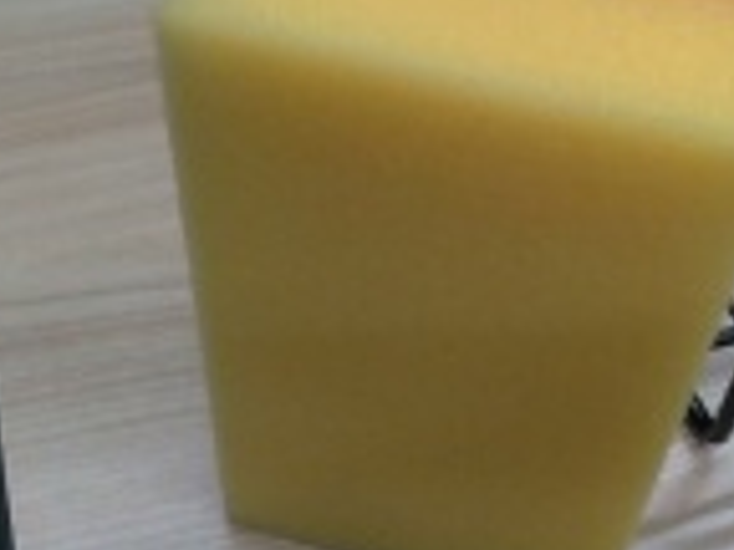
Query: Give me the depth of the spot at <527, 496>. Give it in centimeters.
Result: 16.6 cm.
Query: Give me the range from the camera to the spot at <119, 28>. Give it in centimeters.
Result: 29.3 cm.
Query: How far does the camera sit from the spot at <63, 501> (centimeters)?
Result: 20.2 cm.
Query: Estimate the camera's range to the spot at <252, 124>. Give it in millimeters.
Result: 126 mm.
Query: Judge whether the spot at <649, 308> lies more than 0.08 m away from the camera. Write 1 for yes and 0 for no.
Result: 1
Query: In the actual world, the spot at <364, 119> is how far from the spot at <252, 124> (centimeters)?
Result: 1.4 cm.
